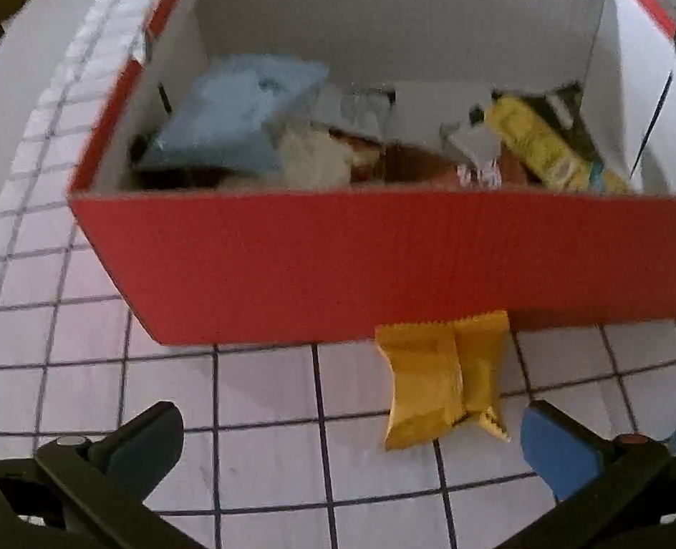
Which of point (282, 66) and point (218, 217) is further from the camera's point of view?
point (282, 66)

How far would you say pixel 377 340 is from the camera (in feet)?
0.740

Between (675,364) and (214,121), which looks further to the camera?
(675,364)

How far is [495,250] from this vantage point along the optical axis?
181mm

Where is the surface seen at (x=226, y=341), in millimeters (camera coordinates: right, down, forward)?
(-52, 31, 243)

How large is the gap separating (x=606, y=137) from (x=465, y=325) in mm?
191

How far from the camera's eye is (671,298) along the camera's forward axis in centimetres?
22.1

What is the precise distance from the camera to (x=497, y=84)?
352 mm

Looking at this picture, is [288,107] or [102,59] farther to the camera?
[102,59]

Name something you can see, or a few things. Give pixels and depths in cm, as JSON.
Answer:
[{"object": "red box", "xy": [414, 260], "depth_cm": 18.6}, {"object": "light blue bag", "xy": [235, 117], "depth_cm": 20.1}, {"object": "long yellow packet", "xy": [544, 141], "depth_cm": 23.4}, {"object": "yellow snack packet", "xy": [446, 379], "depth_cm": 20.7}]

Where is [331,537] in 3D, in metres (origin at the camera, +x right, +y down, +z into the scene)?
(-0.003, 0.105, 0.196)

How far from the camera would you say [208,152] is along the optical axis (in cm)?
19.3

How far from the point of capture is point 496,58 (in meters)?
0.338

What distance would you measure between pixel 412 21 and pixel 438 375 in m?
0.232

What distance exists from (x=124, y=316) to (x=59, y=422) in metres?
0.065

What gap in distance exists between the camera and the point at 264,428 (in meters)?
0.224

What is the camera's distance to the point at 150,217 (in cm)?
16.5

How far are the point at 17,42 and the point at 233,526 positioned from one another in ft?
1.763
